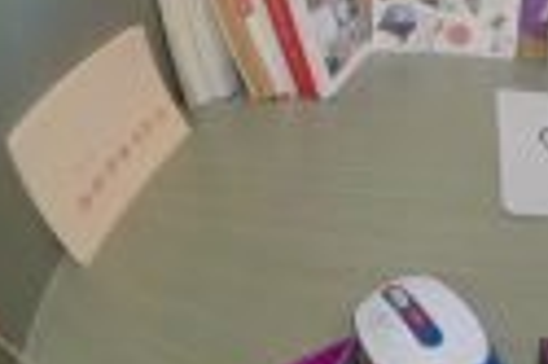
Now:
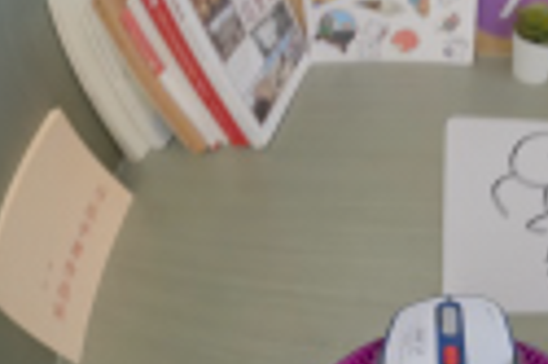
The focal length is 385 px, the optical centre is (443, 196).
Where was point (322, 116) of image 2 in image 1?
[384, 82]
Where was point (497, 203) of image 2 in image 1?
[545, 143]
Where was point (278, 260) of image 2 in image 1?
[341, 172]
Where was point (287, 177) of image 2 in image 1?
[352, 118]
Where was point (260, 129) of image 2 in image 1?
[329, 81]
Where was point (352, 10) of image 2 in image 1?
[415, 5]
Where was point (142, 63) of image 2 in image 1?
[232, 4]
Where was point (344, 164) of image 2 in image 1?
[406, 112]
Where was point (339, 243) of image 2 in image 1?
[402, 161]
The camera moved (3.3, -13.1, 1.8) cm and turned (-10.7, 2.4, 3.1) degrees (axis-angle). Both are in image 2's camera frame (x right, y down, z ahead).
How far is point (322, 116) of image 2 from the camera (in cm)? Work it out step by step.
Same point in image 1: (384, 82)
Lens distortion: too large to triangulate
Estimated depth ≈ 40.7 cm
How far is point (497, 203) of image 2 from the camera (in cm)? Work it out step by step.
Same point in image 1: (545, 143)
Lens distortion: small
Corrected for the turn = (545, 143) rotated by (10.7, -2.4, -3.1) degrees = (527, 63)
Shift in y = 63 - 203 = -140 px
Pixels from centre = 63 - 196 = -133 px
Depth = (focal length · move down - pixels from centre · move ahead) / shift = (385 · (-13.1) - (-133) · 1.8) / (-140) = (-5043.5 - (-239.4)) / (-140) = -4804.1 / (-140) = 34.3 cm
